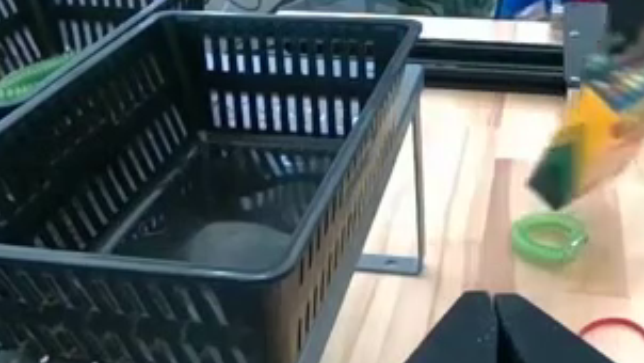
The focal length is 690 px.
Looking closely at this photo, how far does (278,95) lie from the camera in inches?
11.84

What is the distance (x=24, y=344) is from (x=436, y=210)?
1.061 ft

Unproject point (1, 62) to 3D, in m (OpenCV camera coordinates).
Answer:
(-0.155, -0.058, 0.370)

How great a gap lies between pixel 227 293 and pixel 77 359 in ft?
0.22

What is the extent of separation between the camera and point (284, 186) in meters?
0.28

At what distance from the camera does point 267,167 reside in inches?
11.70

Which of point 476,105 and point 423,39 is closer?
point 476,105

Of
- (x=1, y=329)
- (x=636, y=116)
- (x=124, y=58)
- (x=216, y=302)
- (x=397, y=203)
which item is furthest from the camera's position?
(x=397, y=203)

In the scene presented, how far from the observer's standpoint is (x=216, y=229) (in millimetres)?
260

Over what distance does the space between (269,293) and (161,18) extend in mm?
171

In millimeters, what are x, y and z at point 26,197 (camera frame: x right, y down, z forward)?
(-91, 5, 232)

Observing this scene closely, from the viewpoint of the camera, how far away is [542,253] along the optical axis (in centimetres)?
42.4

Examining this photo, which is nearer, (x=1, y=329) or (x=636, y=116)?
(x=1, y=329)

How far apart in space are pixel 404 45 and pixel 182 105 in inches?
4.27

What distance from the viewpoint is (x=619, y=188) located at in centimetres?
48.3

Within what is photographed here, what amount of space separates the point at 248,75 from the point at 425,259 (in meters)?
0.19

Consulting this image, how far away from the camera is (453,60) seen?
2.174ft

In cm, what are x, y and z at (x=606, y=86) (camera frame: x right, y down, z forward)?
(15.5, -5.2, 36.1)

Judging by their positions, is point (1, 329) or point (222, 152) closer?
point (1, 329)

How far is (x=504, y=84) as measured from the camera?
63.1cm

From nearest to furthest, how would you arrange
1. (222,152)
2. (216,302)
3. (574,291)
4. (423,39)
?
(216,302) → (222,152) → (574,291) → (423,39)

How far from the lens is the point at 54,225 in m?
0.24
